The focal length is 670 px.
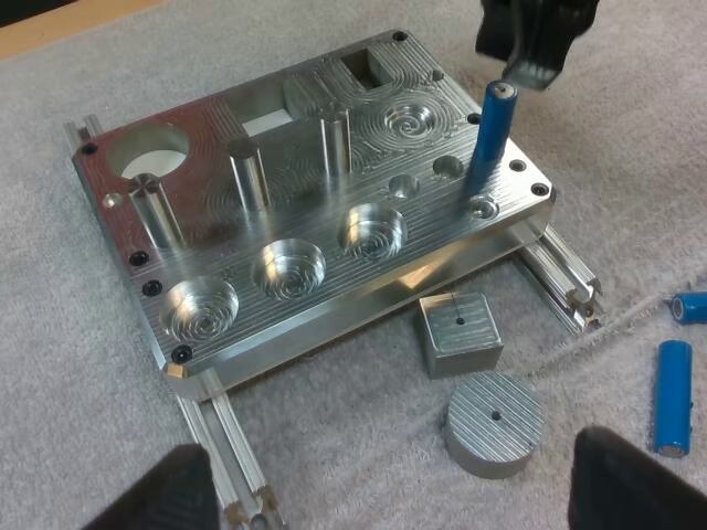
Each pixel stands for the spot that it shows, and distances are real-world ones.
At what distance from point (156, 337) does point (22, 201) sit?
0.20 meters

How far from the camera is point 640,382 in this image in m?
0.39

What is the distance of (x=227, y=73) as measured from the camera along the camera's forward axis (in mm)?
546

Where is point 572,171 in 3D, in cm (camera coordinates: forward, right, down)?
(48.2, 14.6, -7.6)

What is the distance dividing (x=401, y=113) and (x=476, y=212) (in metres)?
0.09

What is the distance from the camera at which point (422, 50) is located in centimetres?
47.2

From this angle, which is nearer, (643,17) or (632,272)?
(632,272)

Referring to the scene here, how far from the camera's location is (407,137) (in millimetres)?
423

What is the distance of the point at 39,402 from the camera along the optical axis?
38.9 centimetres

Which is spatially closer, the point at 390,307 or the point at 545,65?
the point at 545,65

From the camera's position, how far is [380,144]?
42.0cm

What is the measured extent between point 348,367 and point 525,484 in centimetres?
11.7

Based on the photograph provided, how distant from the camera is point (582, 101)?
521 millimetres

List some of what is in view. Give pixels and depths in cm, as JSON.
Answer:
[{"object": "metal fixture", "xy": [322, 221], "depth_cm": 38.8}, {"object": "square metal block", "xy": [458, 332], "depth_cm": 37.8}, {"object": "round metal disc", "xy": [494, 422], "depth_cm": 34.9}]

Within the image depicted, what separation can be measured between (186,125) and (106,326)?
13.6 cm

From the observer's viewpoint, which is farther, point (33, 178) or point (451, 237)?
point (33, 178)

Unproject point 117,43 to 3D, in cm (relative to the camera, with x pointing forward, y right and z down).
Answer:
(56.8, -20.9, -19.6)

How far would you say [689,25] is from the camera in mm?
570
